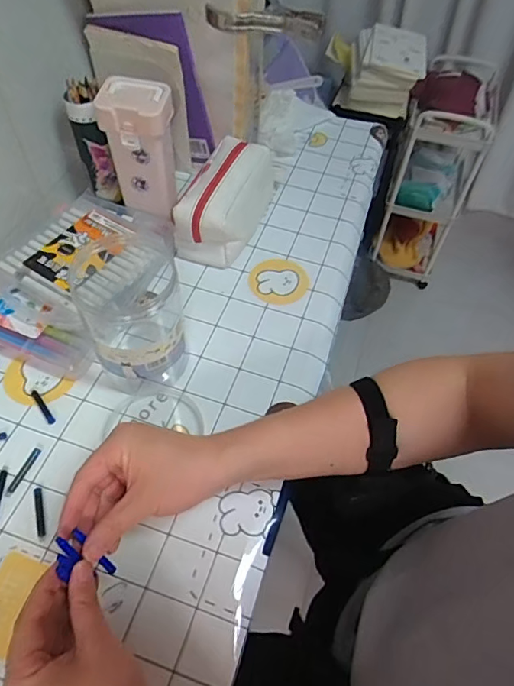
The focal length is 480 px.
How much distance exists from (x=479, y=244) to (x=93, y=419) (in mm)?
1730

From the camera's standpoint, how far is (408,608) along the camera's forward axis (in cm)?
39.4

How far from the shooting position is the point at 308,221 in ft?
2.368

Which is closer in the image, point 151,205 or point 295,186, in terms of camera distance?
point 151,205

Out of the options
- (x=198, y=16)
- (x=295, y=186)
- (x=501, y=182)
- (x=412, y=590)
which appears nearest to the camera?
(x=412, y=590)

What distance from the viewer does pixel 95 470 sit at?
391mm

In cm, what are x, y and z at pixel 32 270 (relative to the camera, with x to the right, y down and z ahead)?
(-26.5, -8.5, 56.5)

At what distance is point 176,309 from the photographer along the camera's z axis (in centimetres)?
61.0

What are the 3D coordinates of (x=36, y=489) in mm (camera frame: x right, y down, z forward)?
(-214, 142, 465)

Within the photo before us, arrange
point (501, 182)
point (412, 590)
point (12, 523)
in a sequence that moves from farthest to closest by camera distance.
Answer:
point (501, 182)
point (12, 523)
point (412, 590)

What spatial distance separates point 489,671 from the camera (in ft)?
0.944

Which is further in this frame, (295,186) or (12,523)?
(295,186)

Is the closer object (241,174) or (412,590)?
(412,590)

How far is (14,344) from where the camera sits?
1.774 ft

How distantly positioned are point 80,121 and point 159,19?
0.529 feet

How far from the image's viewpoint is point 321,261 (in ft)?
2.223

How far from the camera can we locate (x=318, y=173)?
800 mm

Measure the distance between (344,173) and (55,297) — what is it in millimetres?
510

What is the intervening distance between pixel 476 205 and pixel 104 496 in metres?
1.809

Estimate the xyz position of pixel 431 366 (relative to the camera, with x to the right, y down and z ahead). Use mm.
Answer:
(164, 22, 447)

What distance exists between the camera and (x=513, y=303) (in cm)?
185.0

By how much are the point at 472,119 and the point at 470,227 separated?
25.22 inches

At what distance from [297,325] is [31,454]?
0.334 m
